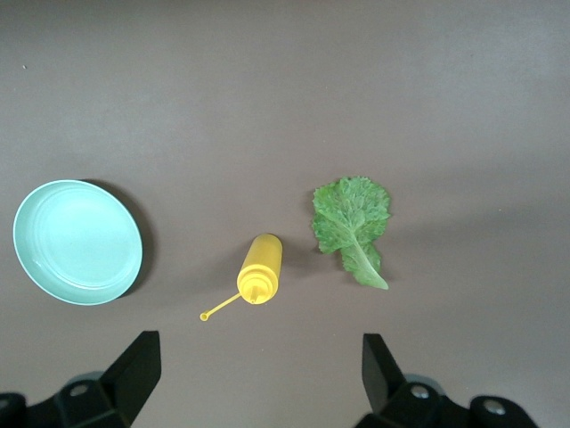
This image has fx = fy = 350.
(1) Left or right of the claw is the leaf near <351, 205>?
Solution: My answer: right.
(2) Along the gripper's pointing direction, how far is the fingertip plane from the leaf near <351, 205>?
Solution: 33.6 centimetres in the pointing direction.
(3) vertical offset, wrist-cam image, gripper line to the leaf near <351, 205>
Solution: You need 3.5 centimetres up.
